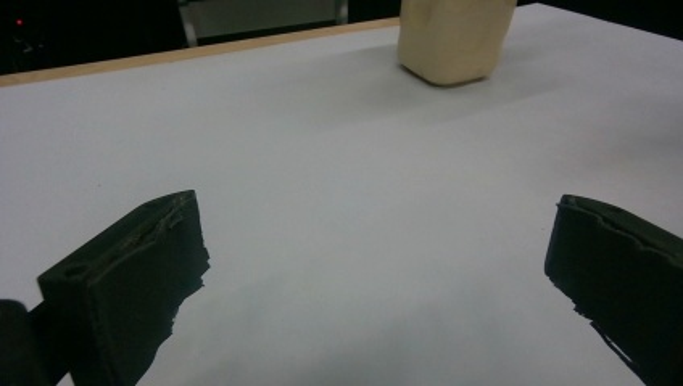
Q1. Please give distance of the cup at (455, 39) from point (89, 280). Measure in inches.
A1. Around 12.6 in, point to point.

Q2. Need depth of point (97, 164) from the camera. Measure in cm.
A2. About 23.9 cm from the camera.

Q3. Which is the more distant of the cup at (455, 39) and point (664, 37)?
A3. Point (664, 37) is more distant.

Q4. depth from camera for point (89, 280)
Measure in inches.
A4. I'd say 2.1 in.

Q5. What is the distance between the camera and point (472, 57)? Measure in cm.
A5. 32.3 cm.

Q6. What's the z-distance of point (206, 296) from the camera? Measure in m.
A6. Somewhere near 0.165 m.

